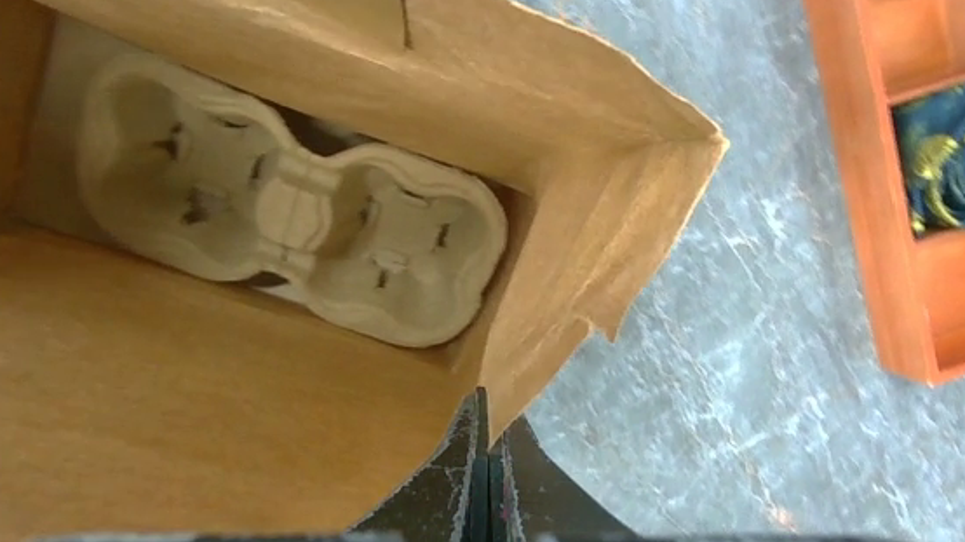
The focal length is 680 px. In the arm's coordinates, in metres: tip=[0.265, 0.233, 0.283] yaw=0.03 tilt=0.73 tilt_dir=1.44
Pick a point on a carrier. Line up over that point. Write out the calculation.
Carrier: at (293, 194)
Spot straight below the gripper: (433, 294)
Gap right in the image ≈ -0.072 m
Gap up in the image ≈ 0.056 m
Image right, in the arm's axes = (cos(yaw), sin(yaw)) = (cos(0.03), sin(0.03)) = (1.000, 0.030)
Image up, in the arm's axes = (-sin(yaw), cos(yaw)) = (-0.030, 1.000)
Move = gap right × image right + gap up × image up = -0.072 × (1.000, 0.030) + 0.056 × (-0.030, 1.000) = (-0.074, 0.054) m
Target = tip + move = (0.265, 0.233) + (-0.074, 0.054) = (0.191, 0.287) m
Distance to move = √((-0.074)² + 0.054²) = 0.092 m
Lined up to begin with (within 0.02 m)? 0.092 ≥ 0.02, so no
